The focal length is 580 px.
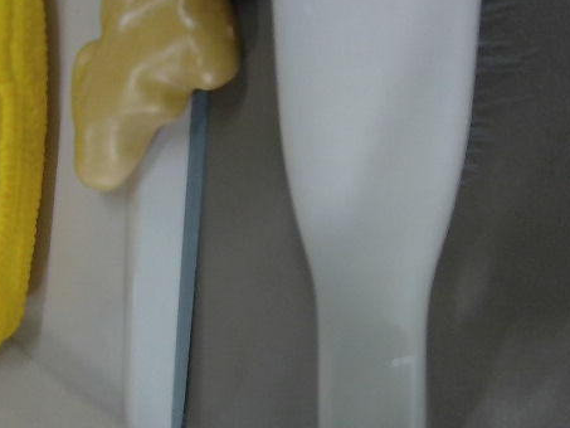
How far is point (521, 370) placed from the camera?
155 mm

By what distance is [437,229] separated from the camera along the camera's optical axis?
0.12 m

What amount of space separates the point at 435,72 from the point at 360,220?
3.4 centimetres

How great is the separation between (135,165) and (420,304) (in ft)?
0.38

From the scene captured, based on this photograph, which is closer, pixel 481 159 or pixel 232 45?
pixel 481 159

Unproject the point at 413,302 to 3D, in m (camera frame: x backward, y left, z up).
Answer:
(-0.123, -0.027, -0.019)

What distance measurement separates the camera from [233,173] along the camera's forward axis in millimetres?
194

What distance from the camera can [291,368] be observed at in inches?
7.82

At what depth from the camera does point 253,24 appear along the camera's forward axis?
17.7 cm

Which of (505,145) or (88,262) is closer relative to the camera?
(505,145)

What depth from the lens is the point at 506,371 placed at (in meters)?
0.16

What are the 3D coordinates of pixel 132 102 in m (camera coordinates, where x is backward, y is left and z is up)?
(-0.182, 0.047, 0.034)

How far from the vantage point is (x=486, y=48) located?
0.14 m

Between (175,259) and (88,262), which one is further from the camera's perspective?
(88,262)

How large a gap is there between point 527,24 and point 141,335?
0.17 meters

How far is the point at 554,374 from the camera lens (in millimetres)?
150

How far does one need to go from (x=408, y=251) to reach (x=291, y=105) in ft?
0.13

